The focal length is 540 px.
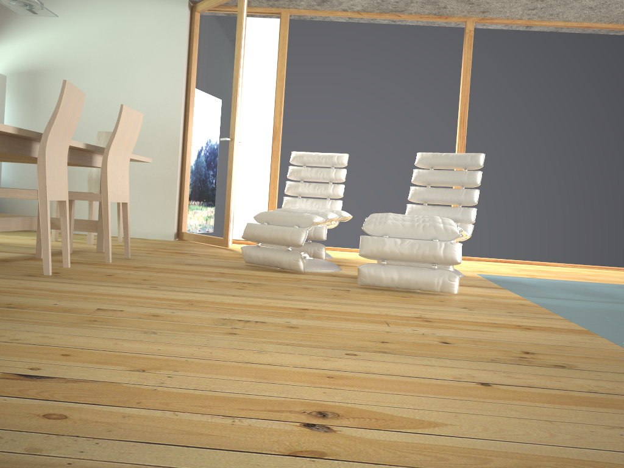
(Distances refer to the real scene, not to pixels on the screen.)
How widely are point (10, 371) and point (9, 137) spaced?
2004 millimetres

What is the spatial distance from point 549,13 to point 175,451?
216 inches

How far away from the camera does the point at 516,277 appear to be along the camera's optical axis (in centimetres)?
419

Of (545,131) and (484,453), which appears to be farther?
(545,131)

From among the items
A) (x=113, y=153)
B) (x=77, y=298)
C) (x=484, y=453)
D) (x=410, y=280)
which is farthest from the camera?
(x=113, y=153)

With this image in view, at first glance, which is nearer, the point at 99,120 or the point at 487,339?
the point at 487,339

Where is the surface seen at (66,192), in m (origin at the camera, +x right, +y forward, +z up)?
(-1.41, 3.11, 0.14)

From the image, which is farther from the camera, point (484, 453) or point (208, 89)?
point (208, 89)

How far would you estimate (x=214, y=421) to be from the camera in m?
1.11

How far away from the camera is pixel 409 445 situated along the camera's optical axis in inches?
41.4

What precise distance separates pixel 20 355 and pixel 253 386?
651 millimetres

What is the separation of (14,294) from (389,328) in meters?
1.55

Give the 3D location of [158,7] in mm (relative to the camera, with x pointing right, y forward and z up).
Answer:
(-1557, 5487, 2135)

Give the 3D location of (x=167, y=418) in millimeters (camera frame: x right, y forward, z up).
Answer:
(-295, 1102, -410)

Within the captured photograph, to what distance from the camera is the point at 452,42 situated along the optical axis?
5.48 meters

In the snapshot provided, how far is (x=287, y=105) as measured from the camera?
18.3 ft

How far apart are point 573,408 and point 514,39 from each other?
490 cm

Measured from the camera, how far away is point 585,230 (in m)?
5.44

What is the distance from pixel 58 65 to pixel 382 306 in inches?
183

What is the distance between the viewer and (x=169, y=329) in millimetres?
1841

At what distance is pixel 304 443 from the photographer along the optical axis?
103 cm

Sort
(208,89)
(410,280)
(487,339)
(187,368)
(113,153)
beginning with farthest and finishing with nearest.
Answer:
(208,89)
(113,153)
(410,280)
(487,339)
(187,368)

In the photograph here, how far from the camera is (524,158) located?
546 centimetres
